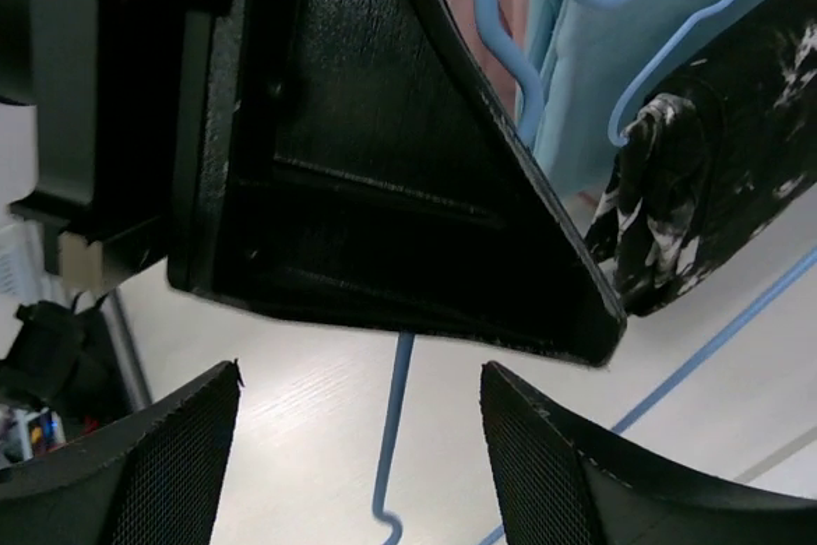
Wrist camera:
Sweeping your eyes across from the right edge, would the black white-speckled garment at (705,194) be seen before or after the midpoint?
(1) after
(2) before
(2)
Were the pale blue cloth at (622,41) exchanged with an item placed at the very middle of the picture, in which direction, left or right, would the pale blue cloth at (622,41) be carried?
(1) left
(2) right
(1)
